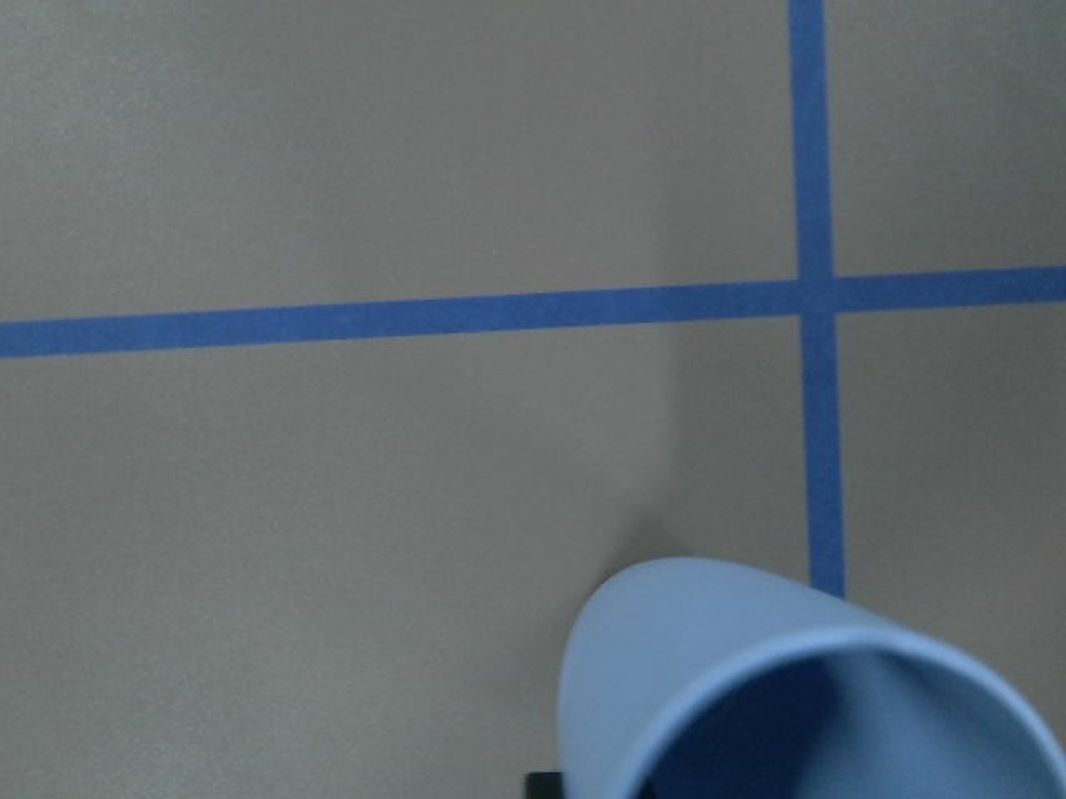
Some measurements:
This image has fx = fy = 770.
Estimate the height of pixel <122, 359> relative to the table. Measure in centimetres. approximately 0.0 cm
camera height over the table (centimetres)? approximately 22.0 cm
